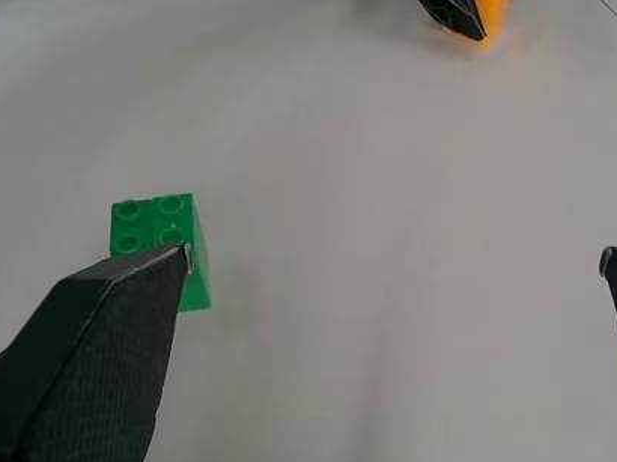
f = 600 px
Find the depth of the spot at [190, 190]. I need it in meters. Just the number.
0.281
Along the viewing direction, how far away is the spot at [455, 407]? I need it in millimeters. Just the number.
217
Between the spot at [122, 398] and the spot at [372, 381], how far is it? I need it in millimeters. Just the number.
159
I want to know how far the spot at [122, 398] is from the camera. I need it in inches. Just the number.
3.0
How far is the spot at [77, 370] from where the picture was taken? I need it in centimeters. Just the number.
6.4
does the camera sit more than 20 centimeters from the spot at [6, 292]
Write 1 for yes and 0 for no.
1
